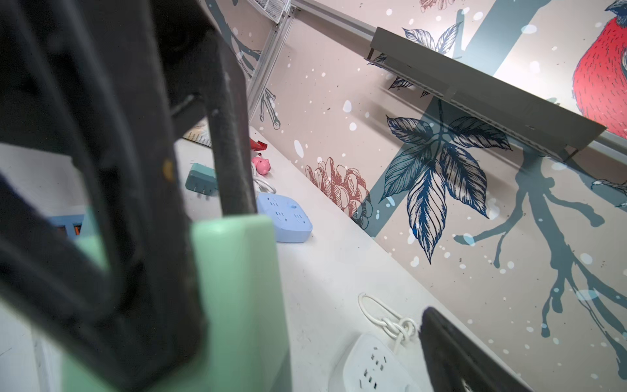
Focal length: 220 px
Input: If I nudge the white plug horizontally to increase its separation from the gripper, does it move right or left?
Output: right
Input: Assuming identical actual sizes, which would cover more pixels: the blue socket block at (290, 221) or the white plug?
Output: the white plug
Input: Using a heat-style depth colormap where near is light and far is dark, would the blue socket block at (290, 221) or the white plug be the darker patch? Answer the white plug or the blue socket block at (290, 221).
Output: the blue socket block
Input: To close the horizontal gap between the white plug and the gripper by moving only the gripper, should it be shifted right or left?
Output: right
